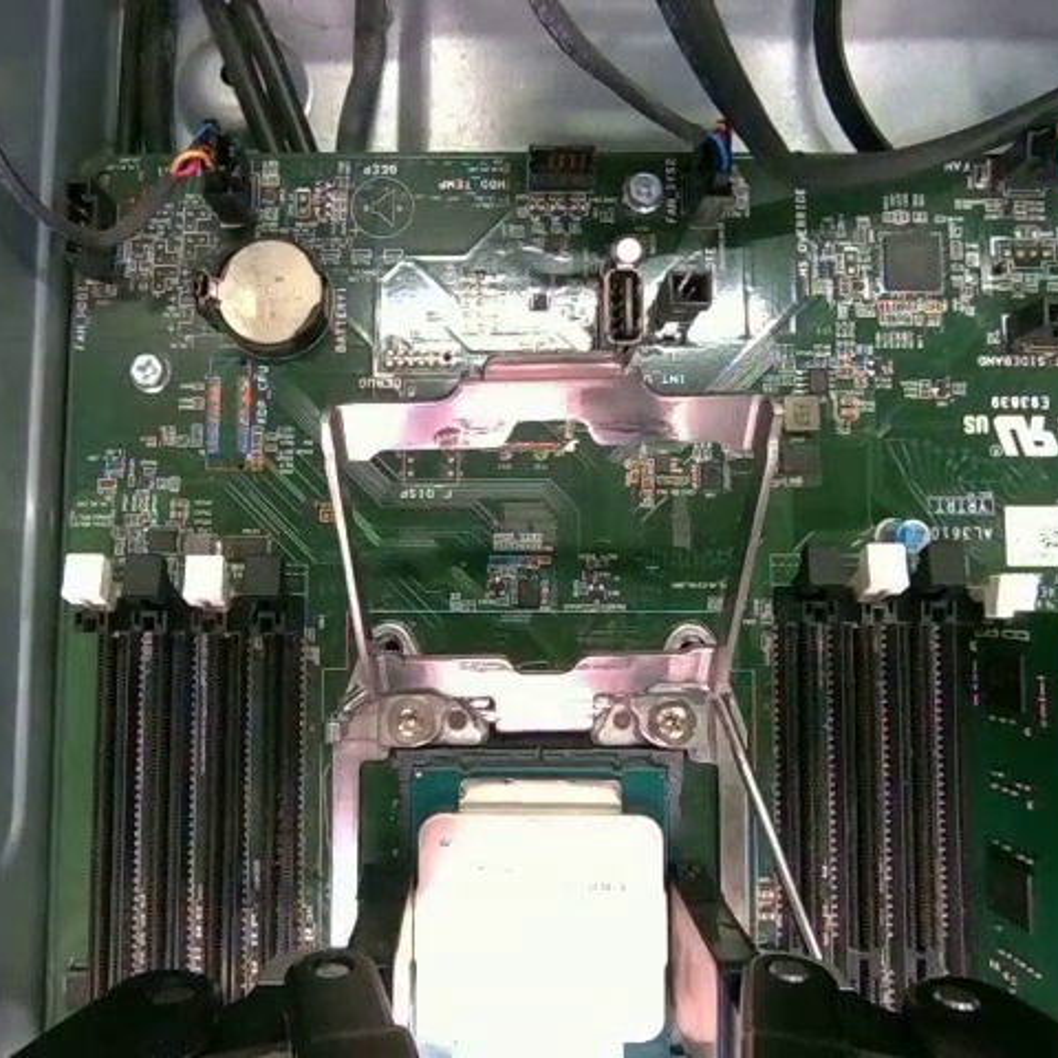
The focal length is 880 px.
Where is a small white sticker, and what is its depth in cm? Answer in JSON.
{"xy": [1039, 530], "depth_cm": 16.3}
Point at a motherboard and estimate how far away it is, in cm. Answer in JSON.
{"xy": [940, 362], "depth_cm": 16.6}
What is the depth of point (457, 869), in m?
0.150
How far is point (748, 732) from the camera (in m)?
0.159
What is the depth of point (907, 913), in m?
0.155
